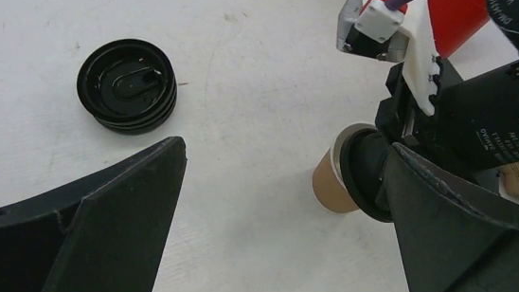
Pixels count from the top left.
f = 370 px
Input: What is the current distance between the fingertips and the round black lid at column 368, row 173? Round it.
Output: 18 cm
